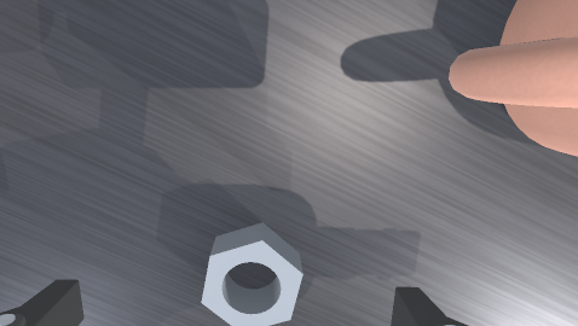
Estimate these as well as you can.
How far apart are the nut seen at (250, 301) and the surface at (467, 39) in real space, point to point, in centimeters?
about 11.4 cm

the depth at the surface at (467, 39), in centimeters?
about 13.5 cm

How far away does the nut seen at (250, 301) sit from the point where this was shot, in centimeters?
about 14.0 cm

